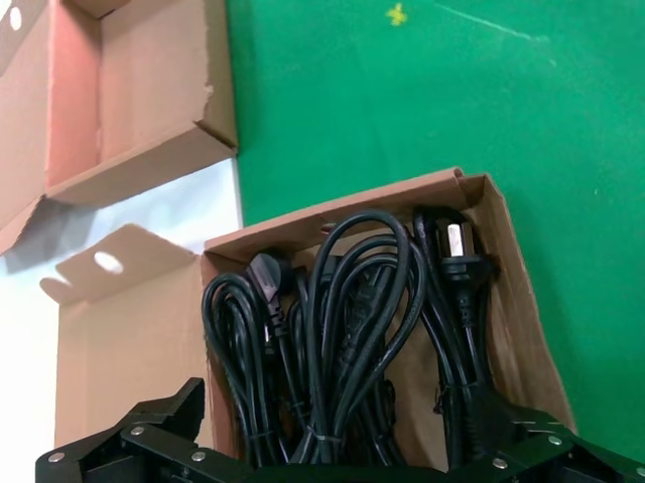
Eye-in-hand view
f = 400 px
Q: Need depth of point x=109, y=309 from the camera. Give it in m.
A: About 0.331m
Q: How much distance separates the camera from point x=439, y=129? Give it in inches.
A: About 10.5in
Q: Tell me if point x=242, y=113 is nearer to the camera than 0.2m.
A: No
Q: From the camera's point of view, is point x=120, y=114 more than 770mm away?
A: No
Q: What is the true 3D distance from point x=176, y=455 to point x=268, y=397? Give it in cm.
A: About 16.4cm
